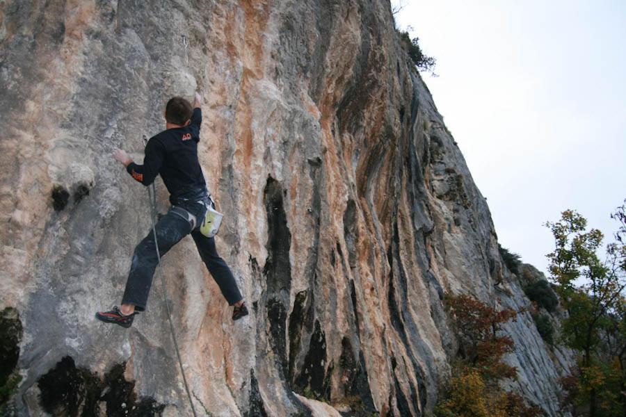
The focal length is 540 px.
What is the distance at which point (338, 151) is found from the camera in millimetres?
11523

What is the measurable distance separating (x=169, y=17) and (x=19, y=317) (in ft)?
14.2

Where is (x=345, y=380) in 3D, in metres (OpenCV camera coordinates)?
(0.56, 3.00, 9.34)

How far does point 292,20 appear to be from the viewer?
9680 mm

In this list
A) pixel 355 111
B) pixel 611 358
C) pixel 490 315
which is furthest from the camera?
pixel 611 358

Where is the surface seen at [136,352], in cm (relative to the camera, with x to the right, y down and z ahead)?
(-173, 141, 525)

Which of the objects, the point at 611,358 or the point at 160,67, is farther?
the point at 611,358

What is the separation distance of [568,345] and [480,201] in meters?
8.48

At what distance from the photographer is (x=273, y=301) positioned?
25.2 feet

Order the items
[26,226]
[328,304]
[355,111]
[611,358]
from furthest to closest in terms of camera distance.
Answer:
[611,358] > [355,111] > [328,304] > [26,226]

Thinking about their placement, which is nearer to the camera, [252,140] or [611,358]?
[252,140]

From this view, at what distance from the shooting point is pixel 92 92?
590 centimetres

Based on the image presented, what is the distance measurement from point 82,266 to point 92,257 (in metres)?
0.15

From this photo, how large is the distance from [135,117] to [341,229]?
5351 millimetres

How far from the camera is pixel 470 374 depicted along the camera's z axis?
15711 millimetres

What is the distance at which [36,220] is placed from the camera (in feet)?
16.8

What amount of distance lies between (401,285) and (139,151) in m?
10.8

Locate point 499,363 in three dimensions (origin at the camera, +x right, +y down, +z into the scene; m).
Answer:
(6.52, 5.45, 18.80)

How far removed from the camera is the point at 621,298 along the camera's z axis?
24922 mm

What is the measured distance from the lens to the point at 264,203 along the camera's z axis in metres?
7.80

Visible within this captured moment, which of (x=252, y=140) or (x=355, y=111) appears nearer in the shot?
(x=252, y=140)

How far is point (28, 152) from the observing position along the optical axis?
5293 mm

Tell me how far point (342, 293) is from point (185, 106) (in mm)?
5137
